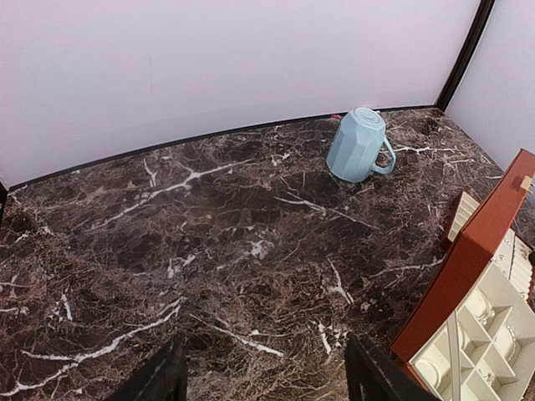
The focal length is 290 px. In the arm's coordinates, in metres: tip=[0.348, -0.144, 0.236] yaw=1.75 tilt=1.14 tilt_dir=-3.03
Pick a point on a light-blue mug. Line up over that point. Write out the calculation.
Light-blue mug: pixel (359, 139)
Where the gripper would land: (241, 389)
Error right in the image ≈ 0.165 m
Error up in the image ≈ 0.321 m
Image right, in the arm's axes = (cos(yaw), sin(yaw)) = (cos(1.75), sin(1.75)) = (-0.178, 0.984)
Image up, in the arm's axes = (-sin(yaw), cos(yaw)) = (-0.984, -0.178)
Move = error right · image right + error up · image up = 0.165 · (-0.178, 0.984) + 0.321 · (-0.984, -0.178) = (-0.345, 0.105) m
Target = tip + move = (0.348, -0.144) + (-0.345, 0.105) = (0.003, -0.039) m
Length of the move = √((-0.345)² + 0.105²) = 0.361 m
Lined up already (within 0.02 m)? 0.361 ≥ 0.02, so no
